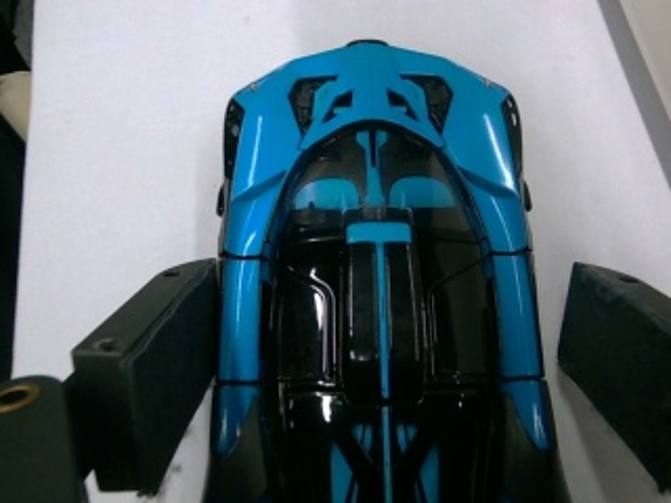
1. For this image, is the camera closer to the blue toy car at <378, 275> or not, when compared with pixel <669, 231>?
yes
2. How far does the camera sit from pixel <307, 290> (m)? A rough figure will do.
around 0.08 metres
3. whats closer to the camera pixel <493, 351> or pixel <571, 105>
pixel <493, 351>
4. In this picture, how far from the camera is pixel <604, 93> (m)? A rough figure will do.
around 0.13 metres
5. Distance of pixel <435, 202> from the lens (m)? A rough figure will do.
around 0.08 metres
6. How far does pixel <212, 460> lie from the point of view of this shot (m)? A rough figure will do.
around 0.07 metres
